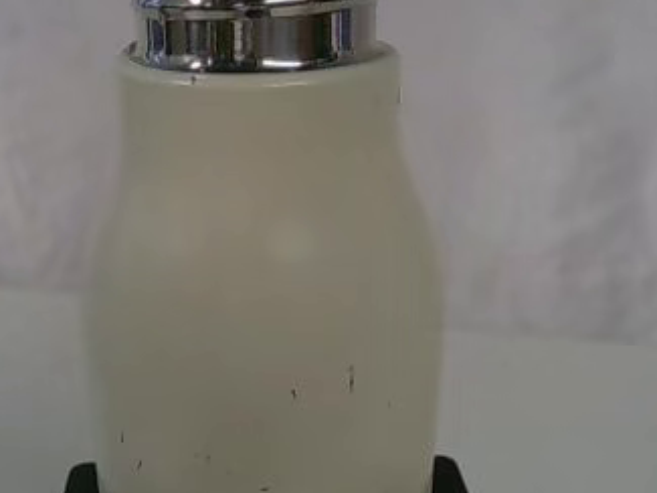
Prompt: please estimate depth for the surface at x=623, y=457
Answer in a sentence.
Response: It's roughly 36.9 cm from the lens.

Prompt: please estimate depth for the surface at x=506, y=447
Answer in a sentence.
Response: It's roughly 37.2 cm from the lens.

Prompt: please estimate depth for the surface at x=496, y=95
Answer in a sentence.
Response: It's roughly 50.0 cm from the lens.

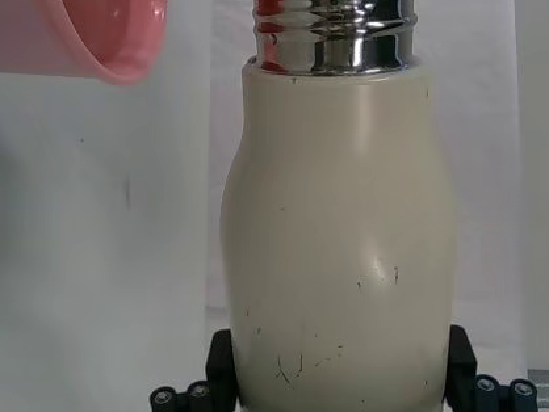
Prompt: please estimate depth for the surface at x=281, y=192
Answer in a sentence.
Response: It's roughly 12.4 cm from the lens.

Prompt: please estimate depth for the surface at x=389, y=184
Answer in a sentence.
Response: It's roughly 12.1 cm from the lens.

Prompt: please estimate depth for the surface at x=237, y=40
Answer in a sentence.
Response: It's roughly 55.4 cm from the lens.

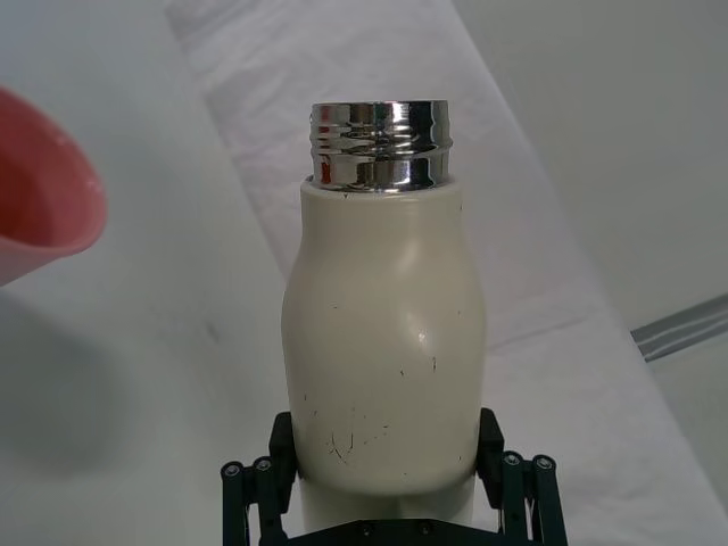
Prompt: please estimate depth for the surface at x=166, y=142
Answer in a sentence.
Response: It's roughly 40.8 cm from the lens.

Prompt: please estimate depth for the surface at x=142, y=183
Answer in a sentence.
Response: It's roughly 34.7 cm from the lens.

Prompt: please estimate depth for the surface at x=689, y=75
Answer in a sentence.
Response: It's roughly 66.6 cm from the lens.

